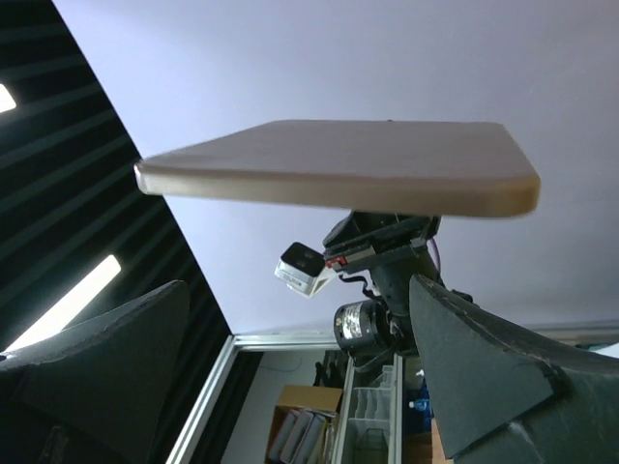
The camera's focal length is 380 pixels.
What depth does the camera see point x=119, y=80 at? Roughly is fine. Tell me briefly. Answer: About 66 cm.
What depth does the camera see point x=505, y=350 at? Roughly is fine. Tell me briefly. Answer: About 8 cm.
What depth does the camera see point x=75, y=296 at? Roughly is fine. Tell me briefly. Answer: About 166 cm.
